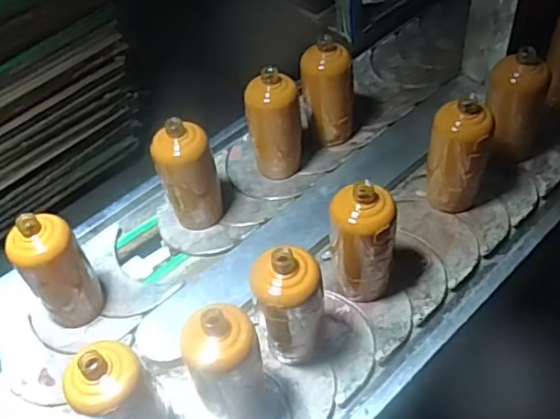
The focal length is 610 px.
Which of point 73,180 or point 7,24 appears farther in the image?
point 73,180

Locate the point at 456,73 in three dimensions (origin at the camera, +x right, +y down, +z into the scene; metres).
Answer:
(0.322, -0.247, 1.115)

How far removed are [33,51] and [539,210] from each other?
1.340 meters

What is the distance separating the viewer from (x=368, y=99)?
3.677 feet

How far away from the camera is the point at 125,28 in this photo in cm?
173.2

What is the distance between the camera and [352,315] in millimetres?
814

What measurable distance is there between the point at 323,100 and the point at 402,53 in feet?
0.994

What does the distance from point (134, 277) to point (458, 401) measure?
894mm

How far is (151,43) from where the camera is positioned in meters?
1.757

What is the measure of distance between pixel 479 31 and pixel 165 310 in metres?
0.682

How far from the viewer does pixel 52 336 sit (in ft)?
2.762

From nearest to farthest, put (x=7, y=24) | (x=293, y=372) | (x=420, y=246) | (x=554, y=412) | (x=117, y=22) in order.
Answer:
1. (x=293, y=372)
2. (x=420, y=246)
3. (x=554, y=412)
4. (x=7, y=24)
5. (x=117, y=22)

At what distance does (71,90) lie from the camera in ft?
5.662

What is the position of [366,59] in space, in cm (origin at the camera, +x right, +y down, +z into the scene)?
(16.9, -29.3, 118.8)

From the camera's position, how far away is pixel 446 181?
34.61 inches

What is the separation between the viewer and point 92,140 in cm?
179.3

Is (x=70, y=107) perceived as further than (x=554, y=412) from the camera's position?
Yes

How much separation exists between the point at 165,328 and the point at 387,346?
29.8 centimetres

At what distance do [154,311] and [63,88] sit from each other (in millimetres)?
1087

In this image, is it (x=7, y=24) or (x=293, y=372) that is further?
(x=7, y=24)

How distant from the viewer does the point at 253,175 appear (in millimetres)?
1004

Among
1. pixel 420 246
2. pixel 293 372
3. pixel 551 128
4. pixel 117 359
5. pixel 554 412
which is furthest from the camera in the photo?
pixel 554 412

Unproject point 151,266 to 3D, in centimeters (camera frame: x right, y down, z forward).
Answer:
(-19.7, 8.7, 92.3)
